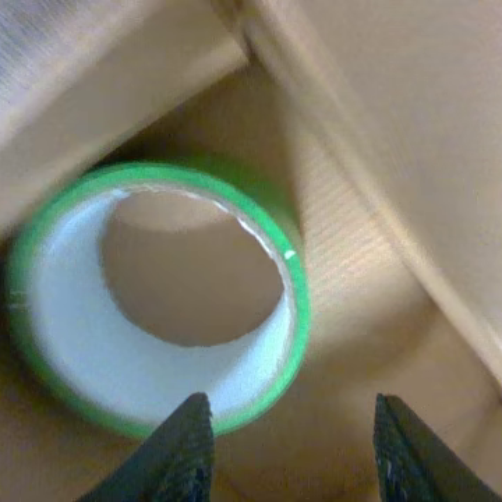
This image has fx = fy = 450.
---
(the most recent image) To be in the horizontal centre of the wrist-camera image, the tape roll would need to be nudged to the right.
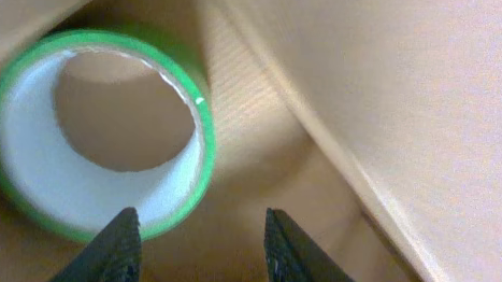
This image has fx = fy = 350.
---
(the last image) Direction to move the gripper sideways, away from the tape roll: right.
